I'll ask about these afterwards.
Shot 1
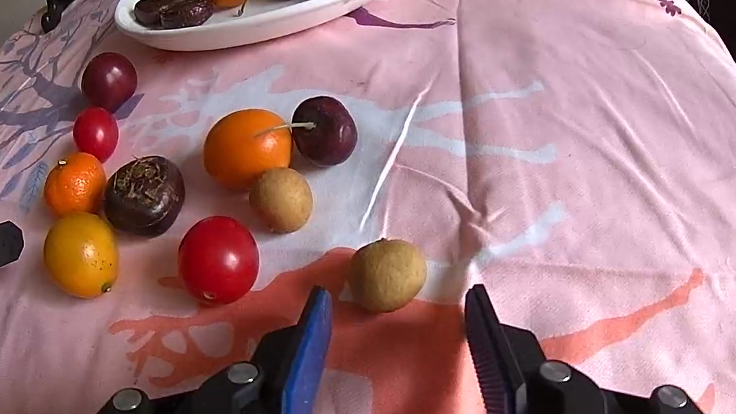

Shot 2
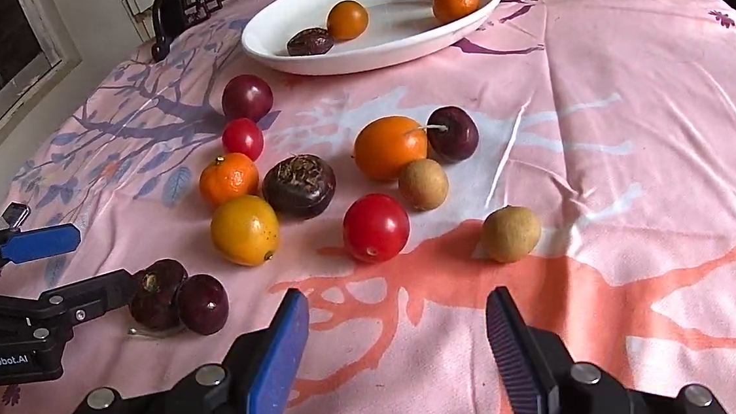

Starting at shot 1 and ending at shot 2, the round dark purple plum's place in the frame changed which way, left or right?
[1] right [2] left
1

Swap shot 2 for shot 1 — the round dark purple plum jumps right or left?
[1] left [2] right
1

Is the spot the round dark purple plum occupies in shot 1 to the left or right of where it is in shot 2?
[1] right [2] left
2

